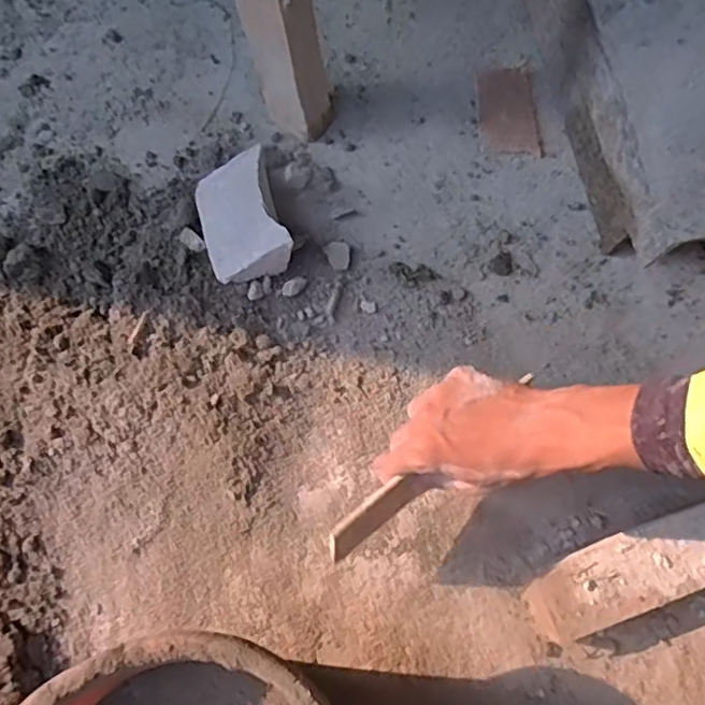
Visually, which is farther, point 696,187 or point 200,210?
point 200,210

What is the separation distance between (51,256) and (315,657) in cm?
45.6

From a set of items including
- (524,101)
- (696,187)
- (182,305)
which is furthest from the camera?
(524,101)

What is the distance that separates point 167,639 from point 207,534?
0.568 feet

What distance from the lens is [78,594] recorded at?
0.55 metres

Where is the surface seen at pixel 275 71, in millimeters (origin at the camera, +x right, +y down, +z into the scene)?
(-72, -262, 589)

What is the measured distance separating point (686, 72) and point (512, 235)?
20.5 cm

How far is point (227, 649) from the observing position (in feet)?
1.29

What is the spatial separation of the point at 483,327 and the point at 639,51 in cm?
28.3

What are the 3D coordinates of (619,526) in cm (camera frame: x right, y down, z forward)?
(23.7, 15.4, 56.0)

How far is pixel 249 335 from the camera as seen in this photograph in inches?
23.62

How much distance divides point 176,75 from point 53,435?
407mm

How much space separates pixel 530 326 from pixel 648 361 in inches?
4.69

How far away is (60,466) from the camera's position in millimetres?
579

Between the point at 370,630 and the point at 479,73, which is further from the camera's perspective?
the point at 479,73

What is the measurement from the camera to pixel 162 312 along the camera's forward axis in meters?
0.60

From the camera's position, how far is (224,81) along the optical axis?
694 mm

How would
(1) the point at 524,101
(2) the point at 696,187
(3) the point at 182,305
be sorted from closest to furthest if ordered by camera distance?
1. (2) the point at 696,187
2. (3) the point at 182,305
3. (1) the point at 524,101

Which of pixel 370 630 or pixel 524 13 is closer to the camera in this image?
pixel 370 630

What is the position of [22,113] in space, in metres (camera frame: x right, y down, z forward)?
(-0.359, -0.259, 0.685)

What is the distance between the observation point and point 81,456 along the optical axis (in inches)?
22.89

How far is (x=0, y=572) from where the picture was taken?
55.1 centimetres

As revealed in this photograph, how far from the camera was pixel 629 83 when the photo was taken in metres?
0.56
